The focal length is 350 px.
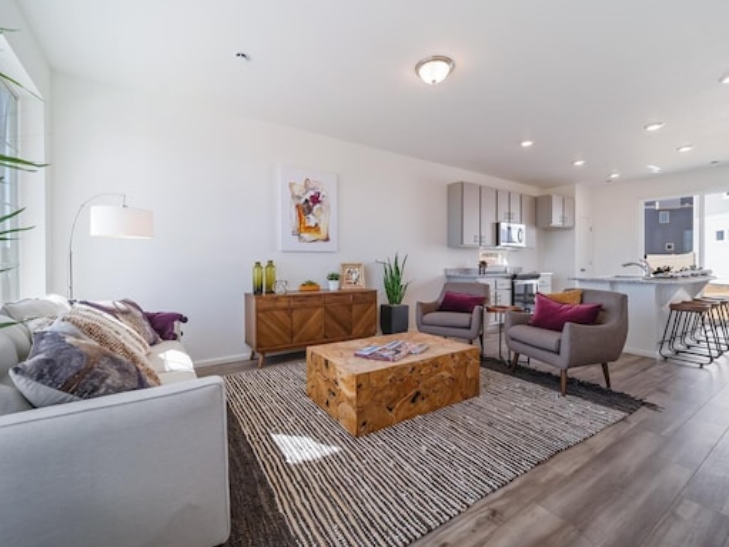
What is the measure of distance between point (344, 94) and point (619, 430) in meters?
3.34

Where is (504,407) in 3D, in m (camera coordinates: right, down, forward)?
(1.02, 0.97, 2.54)

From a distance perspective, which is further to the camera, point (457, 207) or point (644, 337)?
point (457, 207)

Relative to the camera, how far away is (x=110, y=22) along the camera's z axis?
7.55 ft

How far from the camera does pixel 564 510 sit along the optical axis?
1.55 metres

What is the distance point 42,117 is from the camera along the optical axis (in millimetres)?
2760

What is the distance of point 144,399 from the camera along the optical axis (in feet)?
3.77

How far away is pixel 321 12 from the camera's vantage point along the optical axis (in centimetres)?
213

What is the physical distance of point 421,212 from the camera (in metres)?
5.24

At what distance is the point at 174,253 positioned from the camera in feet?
11.4

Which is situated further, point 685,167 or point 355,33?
point 685,167

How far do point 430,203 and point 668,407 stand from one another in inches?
145

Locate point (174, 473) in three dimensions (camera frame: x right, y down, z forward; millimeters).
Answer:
(-612, 646, 1184)

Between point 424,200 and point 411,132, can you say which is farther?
point 424,200

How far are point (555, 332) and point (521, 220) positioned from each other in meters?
3.79

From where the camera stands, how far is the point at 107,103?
3.15 m

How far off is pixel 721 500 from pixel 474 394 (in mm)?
1373

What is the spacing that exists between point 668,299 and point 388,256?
10.9 ft

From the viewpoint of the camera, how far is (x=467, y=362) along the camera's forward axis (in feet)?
8.64

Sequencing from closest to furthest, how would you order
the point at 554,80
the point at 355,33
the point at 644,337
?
the point at 355,33, the point at 554,80, the point at 644,337

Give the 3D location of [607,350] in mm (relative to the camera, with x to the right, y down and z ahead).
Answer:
(1971, 619, 2796)

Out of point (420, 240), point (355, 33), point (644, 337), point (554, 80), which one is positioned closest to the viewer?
point (355, 33)

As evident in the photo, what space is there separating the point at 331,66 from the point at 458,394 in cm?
271
